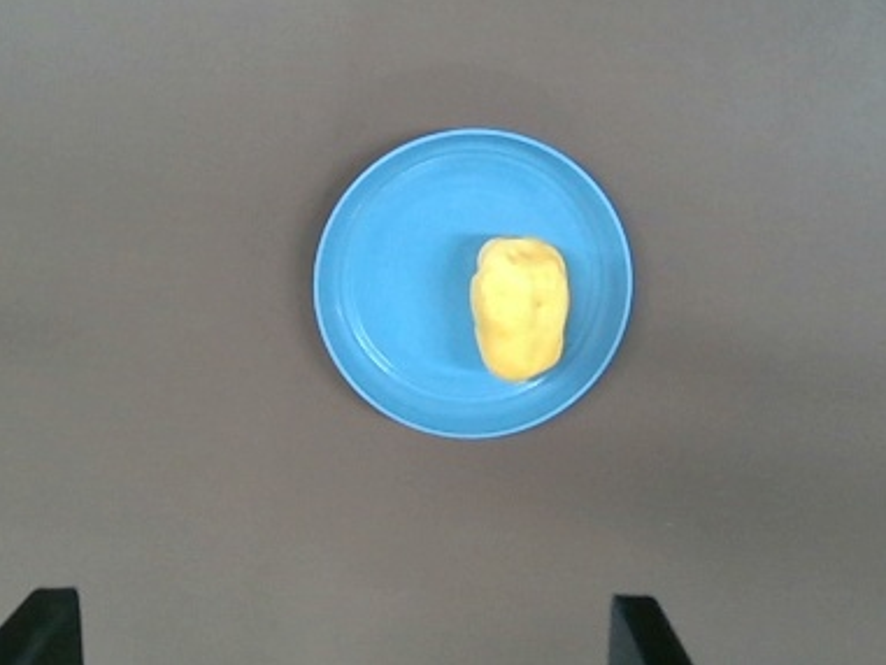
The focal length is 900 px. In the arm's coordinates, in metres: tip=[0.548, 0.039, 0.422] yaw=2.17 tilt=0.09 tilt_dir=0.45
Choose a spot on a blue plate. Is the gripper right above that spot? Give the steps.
Blue plate: pixel (410, 226)
Going straight down, the gripper lands at: (398, 246)
Gap right in the image ≈ 0.008 m
Gap up in the image ≈ 0.013 m
Image right, in the arm's axes = (cos(yaw), sin(yaw)) = (cos(2.17), sin(2.17)) = (-0.564, 0.826)
Image up, in the arm's axes = (-sin(yaw), cos(yaw)) = (-0.826, -0.564)
Move = gap right · image right + gap up · image up = 0.008 · (-0.564, 0.826) + 0.013 · (-0.826, -0.564) = (-0.015, -0.001) m
Goal = tip + move = (0.548, 0.039) + (-0.015, -0.001) = (0.533, 0.038) m
Distance to move = √((-0.015)² + (-0.001)²) = 0.015 m
Lined up (within 0.02 m)? 0.015 < 0.02, so yes
